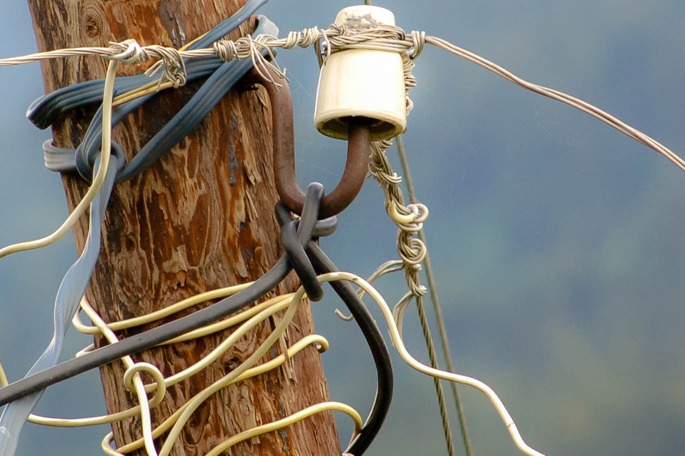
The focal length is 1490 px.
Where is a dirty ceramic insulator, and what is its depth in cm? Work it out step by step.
Position in the image: (362, 83)
Edge pixels: (343, 138), (368, 6)
Span in the image = sqrt((368 - 343)^2 + (138 - 6)^2) = 134 px
Physical span ≈ 9.3 cm
Distance from the camera = focal length * physical span / span in the image = 1490 * 9.3 / 134 = 103.4 cm
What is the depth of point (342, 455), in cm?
109.3
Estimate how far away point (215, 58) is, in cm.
104.2
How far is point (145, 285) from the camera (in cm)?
104.7
